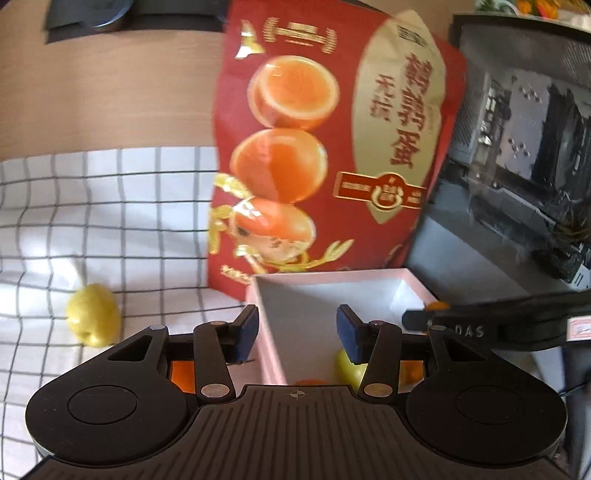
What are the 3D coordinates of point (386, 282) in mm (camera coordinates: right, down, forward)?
(110, 48, 323)

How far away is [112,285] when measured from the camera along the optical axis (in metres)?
0.25

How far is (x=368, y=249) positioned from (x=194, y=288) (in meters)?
0.21

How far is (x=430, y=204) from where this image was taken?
39.3 centimetres

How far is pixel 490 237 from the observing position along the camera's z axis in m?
0.32

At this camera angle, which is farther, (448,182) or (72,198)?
(448,182)

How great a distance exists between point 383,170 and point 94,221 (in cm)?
32.6

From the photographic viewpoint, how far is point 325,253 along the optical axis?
0.29 meters

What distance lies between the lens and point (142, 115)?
0.819 feet

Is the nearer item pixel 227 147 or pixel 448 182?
pixel 227 147

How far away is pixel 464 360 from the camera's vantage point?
73 millimetres

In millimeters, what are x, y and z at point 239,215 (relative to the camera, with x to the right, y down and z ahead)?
(-57, -29, 273)

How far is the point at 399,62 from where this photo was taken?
0.710ft

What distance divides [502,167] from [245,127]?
0.28 metres

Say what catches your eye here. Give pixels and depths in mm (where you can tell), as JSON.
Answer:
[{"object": "yellow-green fruit", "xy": [349, 369]}, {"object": "checked cloth", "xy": [111, 207], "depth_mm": 281}, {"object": "red bag", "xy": [332, 140], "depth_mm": 238}, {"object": "box", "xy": [325, 283], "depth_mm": 291}, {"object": "dark bar", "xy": [491, 318]}, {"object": "orange", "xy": [181, 373]}]

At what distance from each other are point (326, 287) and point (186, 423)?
252mm

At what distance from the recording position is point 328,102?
222 millimetres

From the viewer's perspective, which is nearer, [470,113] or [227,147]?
[227,147]
